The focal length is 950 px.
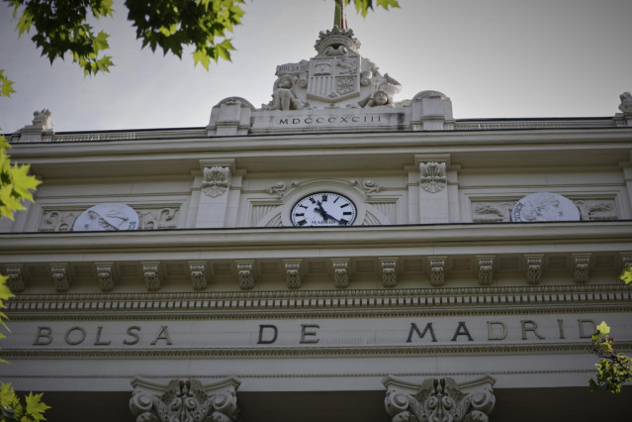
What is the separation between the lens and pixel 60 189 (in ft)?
71.2

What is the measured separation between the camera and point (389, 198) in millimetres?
20469

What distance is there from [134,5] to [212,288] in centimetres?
852

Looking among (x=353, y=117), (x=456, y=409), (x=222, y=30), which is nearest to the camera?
(x=222, y=30)

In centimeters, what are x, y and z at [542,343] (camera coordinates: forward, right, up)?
(1702, 406, -237)

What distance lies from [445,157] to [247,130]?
4.72 metres

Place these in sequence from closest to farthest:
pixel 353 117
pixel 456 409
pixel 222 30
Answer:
pixel 222 30 < pixel 456 409 < pixel 353 117

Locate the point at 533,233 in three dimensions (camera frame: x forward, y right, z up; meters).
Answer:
(17.69, 4.06, -0.41)

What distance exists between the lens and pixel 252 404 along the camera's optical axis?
55.9ft

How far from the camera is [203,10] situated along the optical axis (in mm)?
10906

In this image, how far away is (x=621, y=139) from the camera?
20531 millimetres

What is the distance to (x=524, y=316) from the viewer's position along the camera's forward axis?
17.6 metres

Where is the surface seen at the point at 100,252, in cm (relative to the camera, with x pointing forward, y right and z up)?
(1853, -421, -80)

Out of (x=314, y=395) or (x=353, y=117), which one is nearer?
(x=314, y=395)

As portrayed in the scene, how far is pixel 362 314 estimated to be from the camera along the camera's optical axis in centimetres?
1781

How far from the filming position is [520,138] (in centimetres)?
2066

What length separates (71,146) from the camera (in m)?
21.7

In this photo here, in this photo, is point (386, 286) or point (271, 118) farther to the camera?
point (271, 118)

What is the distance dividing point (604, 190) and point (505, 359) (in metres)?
5.33

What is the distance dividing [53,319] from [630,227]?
11127 mm

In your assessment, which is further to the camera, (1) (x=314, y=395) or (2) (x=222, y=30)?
(1) (x=314, y=395)

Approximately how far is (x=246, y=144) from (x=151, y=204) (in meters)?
2.49

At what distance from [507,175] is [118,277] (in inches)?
340
